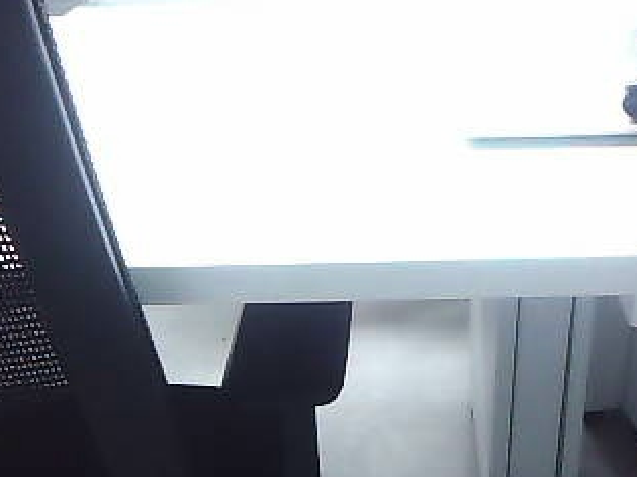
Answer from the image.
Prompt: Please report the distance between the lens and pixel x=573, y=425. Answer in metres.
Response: 1.198

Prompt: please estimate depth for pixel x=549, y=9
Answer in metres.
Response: 0.945

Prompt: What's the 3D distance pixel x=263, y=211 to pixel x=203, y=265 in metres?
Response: 0.069

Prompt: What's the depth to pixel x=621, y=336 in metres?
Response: 1.516

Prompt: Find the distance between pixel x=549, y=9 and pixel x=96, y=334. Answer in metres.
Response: 0.671

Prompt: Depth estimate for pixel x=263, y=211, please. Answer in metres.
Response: 0.554

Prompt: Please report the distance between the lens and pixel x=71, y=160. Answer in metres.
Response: 0.387

